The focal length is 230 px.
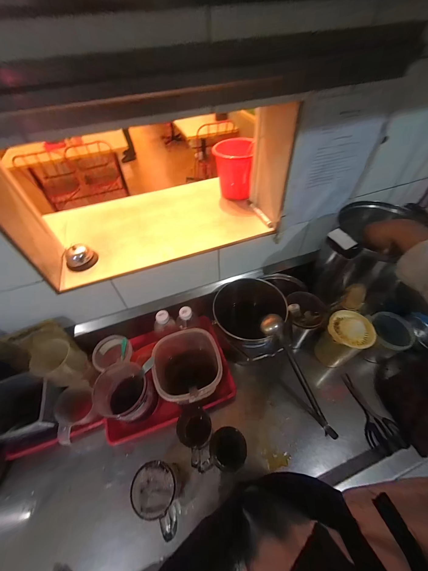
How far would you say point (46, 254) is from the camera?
1.783 ft

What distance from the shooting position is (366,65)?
1.471ft

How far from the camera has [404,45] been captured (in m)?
0.430

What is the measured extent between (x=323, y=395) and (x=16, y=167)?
285.5cm

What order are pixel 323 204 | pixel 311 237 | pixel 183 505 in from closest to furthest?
1. pixel 183 505
2. pixel 323 204
3. pixel 311 237

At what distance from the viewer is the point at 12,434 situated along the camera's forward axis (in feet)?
1.645

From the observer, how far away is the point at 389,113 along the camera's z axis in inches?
20.70

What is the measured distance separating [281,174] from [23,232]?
59.5cm

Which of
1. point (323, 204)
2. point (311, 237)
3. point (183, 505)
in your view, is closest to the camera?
point (183, 505)

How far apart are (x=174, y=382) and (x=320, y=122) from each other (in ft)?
2.407

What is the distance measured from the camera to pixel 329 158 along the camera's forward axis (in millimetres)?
551

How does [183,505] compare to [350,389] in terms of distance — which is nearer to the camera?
[183,505]

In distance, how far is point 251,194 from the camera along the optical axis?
28.95 inches

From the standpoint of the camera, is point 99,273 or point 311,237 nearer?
point 99,273

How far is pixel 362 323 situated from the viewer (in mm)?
611

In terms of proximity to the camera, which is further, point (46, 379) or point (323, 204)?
point (323, 204)

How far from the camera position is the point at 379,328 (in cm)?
77.3

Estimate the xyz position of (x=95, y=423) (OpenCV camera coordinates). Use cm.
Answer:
(-32.1, 37.5, 61.4)

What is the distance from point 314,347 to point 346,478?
33.0 cm

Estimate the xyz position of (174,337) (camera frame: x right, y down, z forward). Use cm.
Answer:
(-10.5, 13.8, 60.7)

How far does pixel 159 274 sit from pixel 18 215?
333mm

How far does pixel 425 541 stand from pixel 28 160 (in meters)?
2.994

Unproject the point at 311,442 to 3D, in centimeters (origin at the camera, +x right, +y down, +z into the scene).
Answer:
(25.5, 41.1, 59.5)
